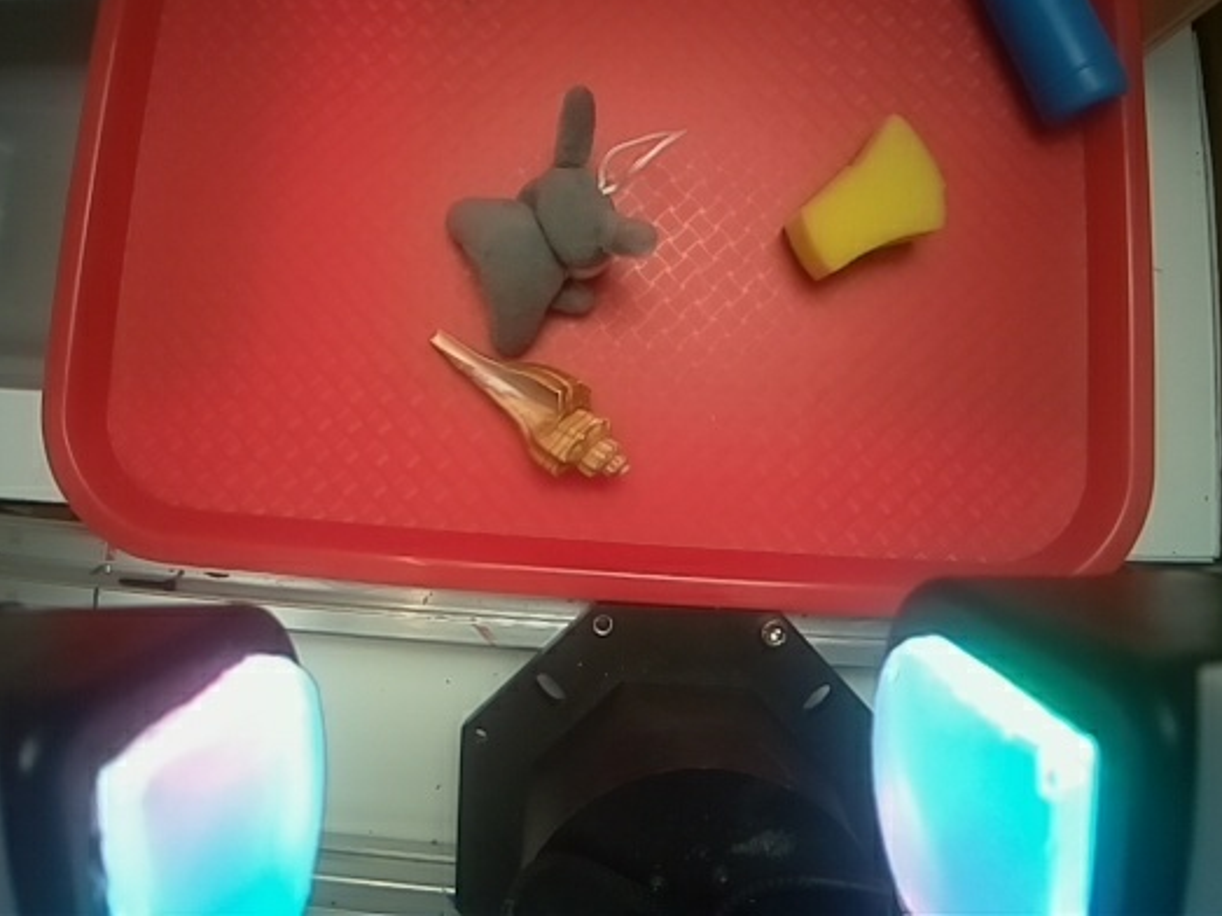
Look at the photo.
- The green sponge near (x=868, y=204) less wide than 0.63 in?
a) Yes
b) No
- b)
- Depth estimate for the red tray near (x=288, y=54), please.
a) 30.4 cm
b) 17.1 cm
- a)
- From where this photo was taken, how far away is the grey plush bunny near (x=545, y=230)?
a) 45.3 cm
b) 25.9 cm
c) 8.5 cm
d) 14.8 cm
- b)
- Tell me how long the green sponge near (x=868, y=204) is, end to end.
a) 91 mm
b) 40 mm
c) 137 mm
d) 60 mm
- d)
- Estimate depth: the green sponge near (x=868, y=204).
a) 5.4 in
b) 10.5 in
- b)
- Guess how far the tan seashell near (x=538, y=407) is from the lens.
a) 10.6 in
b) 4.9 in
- a)
